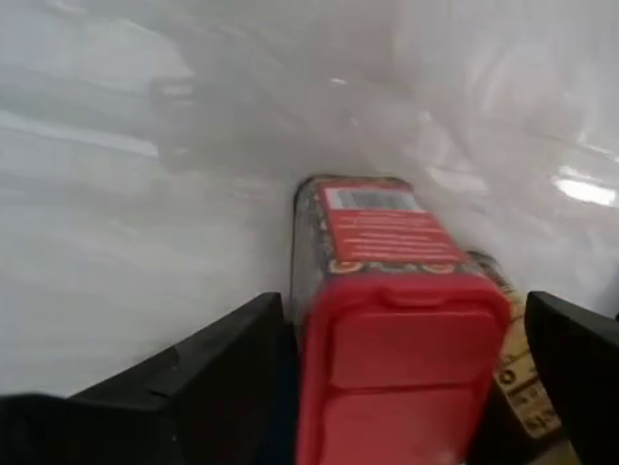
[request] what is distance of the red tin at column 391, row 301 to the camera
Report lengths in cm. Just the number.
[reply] 8.9
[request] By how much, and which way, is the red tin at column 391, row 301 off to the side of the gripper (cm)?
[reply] left 0.5
